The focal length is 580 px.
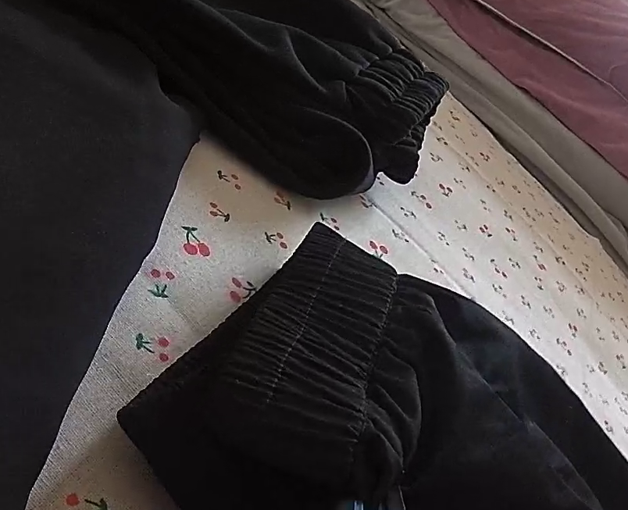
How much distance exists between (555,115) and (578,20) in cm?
14.1

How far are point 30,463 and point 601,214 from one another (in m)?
0.707

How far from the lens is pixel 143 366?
7.25 inches

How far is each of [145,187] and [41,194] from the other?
46mm

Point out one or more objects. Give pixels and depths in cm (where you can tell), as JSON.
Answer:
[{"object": "black pants", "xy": [461, 390]}, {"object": "elastic waistband", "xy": [322, 344], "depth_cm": 16.7}, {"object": "gathered cuff", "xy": [397, 108], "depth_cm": 32.7}]

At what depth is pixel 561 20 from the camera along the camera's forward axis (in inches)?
26.91

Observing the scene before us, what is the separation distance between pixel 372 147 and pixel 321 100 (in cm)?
4.5

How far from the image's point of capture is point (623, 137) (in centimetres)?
67.7

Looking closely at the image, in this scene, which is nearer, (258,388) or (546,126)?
(258,388)

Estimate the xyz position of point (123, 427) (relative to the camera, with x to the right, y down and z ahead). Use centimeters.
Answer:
(-5.5, 4.7, 15.6)

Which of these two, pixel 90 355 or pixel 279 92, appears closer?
pixel 90 355

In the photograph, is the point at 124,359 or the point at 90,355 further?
the point at 124,359

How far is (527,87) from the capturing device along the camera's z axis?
705 mm

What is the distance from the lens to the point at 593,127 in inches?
26.95

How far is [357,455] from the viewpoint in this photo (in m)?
0.137

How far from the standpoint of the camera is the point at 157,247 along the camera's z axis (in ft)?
0.736

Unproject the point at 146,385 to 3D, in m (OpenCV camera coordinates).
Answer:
(-0.055, 0.040, 0.180)

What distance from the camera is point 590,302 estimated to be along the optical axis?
50.7 centimetres
